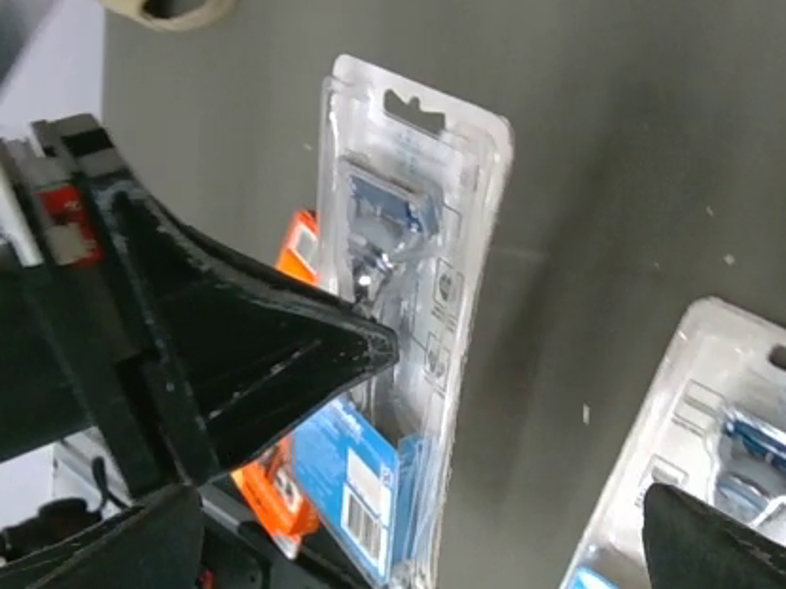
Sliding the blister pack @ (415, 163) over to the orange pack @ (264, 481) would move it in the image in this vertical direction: down.
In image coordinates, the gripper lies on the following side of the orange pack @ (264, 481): right.
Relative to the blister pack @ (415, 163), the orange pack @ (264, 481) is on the left in the image.
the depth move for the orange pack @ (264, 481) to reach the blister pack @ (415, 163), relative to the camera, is closer
